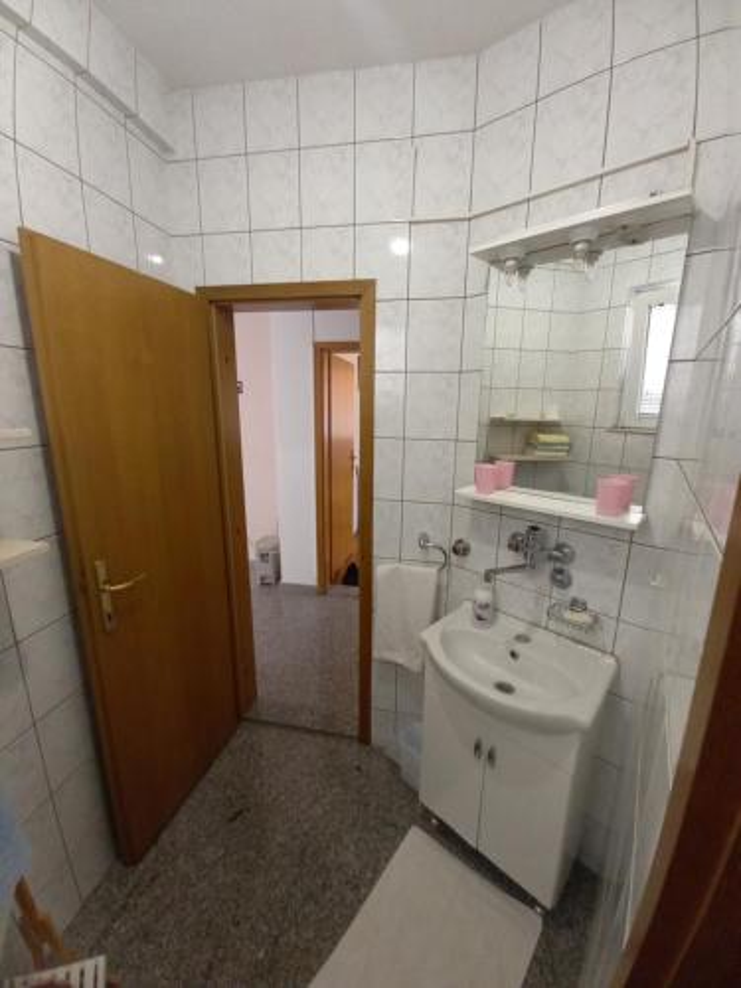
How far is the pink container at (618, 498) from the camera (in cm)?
110.1
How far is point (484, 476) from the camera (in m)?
1.336
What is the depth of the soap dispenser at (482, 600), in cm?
140.4
